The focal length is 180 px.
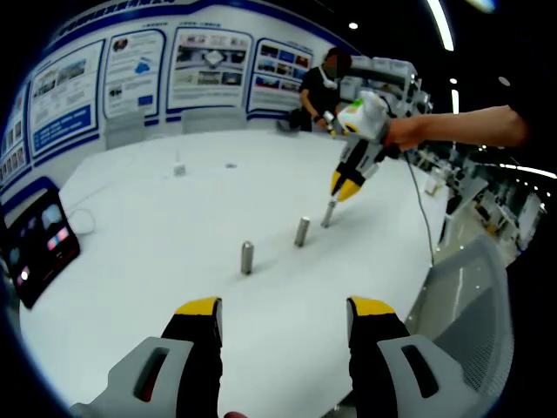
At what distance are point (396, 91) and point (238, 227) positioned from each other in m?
3.955

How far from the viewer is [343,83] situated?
2242mm

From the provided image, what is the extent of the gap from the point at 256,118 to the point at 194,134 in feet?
5.234

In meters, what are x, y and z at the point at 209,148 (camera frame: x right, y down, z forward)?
(-0.302, -0.272, 0.701)

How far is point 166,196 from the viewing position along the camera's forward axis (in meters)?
0.376

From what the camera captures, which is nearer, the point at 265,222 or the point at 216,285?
the point at 216,285

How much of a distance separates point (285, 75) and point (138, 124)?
1.951 m

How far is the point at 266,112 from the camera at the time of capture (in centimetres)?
229.0

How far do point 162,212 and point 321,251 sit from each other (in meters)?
0.327

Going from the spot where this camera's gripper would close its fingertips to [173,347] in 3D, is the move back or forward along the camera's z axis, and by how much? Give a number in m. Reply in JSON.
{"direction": "back", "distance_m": 0.067}

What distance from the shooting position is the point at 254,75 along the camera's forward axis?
1.829 meters

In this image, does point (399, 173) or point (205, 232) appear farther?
point (399, 173)

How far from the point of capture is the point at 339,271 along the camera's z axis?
0.929ft

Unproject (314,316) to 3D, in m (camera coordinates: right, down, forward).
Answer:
(0.043, 0.135, 0.212)

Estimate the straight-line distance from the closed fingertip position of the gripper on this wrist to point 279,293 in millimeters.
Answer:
130

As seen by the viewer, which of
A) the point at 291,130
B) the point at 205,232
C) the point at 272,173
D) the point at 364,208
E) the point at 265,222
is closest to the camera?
the point at 205,232

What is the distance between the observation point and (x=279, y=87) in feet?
7.000

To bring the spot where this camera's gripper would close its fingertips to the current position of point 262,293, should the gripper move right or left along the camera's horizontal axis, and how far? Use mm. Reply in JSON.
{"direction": "left", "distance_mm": 29}

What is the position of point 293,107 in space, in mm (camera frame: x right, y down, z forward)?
(186, -1600, 2469)

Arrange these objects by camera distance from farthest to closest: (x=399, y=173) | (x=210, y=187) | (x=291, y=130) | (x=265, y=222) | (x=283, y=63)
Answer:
1. (x=283, y=63)
2. (x=291, y=130)
3. (x=399, y=173)
4. (x=210, y=187)
5. (x=265, y=222)

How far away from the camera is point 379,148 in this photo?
266 millimetres

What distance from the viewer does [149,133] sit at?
1523 mm

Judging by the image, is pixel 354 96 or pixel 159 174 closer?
pixel 159 174

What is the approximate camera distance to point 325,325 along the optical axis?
20.2 centimetres

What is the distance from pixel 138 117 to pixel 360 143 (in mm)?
1965

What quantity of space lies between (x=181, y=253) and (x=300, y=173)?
1.476 ft

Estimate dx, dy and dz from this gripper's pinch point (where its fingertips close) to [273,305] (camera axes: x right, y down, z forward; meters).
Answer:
(-0.014, 0.061, 0.104)
